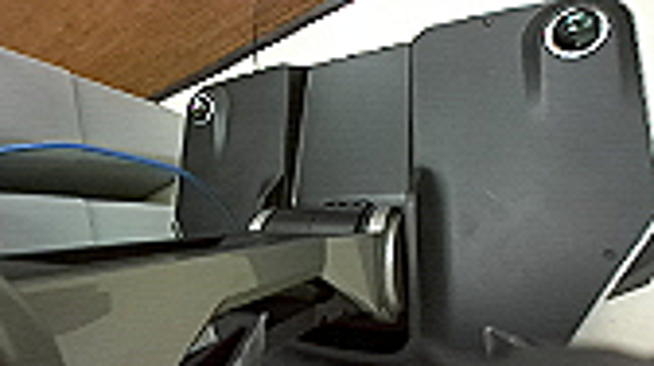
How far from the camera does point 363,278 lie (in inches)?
12.56

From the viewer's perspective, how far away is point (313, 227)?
1.225 feet

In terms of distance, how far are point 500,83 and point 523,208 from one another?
14.8 centimetres

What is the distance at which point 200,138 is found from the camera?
0.621m

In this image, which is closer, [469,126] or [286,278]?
[286,278]

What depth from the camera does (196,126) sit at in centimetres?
62.8

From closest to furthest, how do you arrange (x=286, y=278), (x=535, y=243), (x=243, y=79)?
(x=286, y=278), (x=535, y=243), (x=243, y=79)

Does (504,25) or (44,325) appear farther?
(504,25)

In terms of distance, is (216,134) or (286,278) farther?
(216,134)

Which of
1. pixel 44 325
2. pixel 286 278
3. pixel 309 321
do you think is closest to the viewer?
pixel 44 325

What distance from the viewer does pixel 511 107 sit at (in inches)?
15.83

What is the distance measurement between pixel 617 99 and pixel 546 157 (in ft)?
0.281

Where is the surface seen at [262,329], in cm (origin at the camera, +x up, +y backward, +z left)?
(-6.1, -14.7, 2.6)

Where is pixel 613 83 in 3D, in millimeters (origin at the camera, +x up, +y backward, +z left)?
(103, -362, -296)

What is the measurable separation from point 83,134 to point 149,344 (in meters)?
0.665

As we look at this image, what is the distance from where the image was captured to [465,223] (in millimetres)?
395

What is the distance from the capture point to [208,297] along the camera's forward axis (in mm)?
176

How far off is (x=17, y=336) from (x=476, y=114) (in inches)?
16.96

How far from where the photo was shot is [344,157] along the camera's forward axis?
0.518m

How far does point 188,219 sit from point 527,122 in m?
0.523

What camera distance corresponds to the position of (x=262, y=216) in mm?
424

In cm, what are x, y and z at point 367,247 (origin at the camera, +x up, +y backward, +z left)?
(-5.9, -32.4, -3.8)

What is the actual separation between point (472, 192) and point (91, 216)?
632mm
